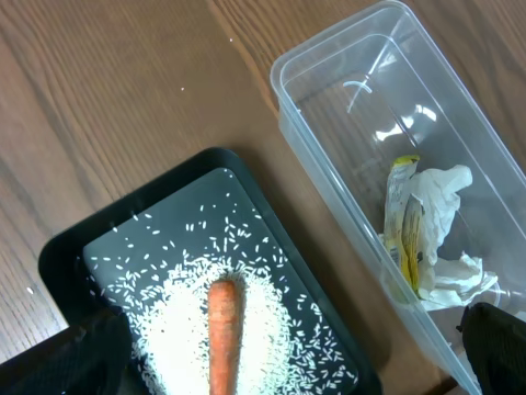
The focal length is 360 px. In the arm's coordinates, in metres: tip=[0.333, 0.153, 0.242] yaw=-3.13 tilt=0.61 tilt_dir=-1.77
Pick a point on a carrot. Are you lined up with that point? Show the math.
Carrot: at (224, 322)
Spot straight below the gripper: (253, 269)
Error right in the image: about -0.026 m
Error up in the image: about -0.044 m
Image right, in the arm's axes = (cos(yaw), sin(yaw)) = (cos(-3.13), sin(-3.13)) = (-1.000, -0.012)
Image up, in the arm's axes = (-sin(yaw), cos(yaw)) = (0.012, -1.000)
Move = error right * image right + error up * image up = -0.026 * (-1.000, -0.012) + (-0.044) * (0.012, -1.000) = (0.025, 0.044) m
New position = tip + move = (0.333, 0.153) + (0.025, 0.044) = (0.358, 0.197) m
Length of the move = sqrt(0.025^2 + 0.044^2) = 0.051 m
Lined up (within 0.02 m)? 0.051 >= 0.02, so no
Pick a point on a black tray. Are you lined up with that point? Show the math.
Black tray: at (66, 268)
Spot straight below the gripper: (253, 269)
Error right in the image: about -0.167 m
Error up in the image: about 0.001 m
Image right, in the arm's axes = (cos(yaw), sin(yaw)) = (cos(-3.13), sin(-3.13)) = (-1.000, -0.012)
Image up, in the arm's axes = (-sin(yaw), cos(yaw)) = (0.012, -1.000)
Move = error right * image right + error up * image up = -0.167 * (-1.000, -0.012) + 0.001 * (0.012, -1.000) = (0.167, 0.001) m
New position = tip + move = (0.333, 0.153) + (0.167, 0.001) = (0.500, 0.154) m
Length of the move = sqrt(0.167^2 + 0.001^2) = 0.167 m
Lined up (within 0.02 m)? 0.167 >= 0.02, so no
